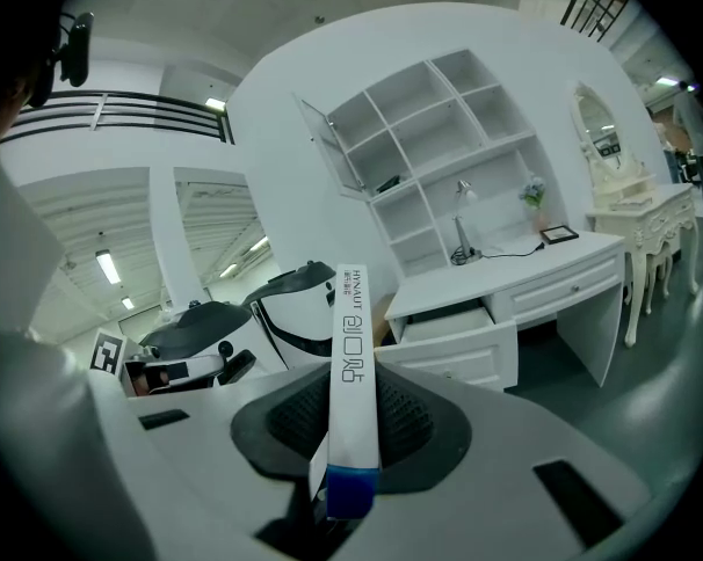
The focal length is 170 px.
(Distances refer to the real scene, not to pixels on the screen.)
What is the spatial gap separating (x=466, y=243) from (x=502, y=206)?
0.365 m

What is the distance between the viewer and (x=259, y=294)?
2.931 ft

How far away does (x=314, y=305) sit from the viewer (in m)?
0.898

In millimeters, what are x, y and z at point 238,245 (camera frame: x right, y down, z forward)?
(-2850, -880, 3911)

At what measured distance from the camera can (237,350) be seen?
49.9 cm

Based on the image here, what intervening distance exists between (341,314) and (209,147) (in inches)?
92.68

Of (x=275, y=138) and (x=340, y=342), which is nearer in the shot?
(x=340, y=342)

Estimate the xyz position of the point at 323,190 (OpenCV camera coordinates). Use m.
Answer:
(-0.222, -0.699, 1.255)

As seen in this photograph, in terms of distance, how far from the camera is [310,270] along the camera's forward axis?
956 millimetres

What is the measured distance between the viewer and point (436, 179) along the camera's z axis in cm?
86.3

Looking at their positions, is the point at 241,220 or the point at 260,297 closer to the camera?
the point at 260,297

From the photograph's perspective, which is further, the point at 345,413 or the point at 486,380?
the point at 486,380

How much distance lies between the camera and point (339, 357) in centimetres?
9.3

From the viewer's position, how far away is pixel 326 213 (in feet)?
4.260

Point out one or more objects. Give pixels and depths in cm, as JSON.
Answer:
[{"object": "flat bandage box", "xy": [354, 364], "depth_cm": 9.0}]

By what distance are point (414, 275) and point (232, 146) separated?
236.0 cm

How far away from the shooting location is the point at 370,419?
7.4 cm

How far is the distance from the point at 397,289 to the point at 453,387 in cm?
119.6
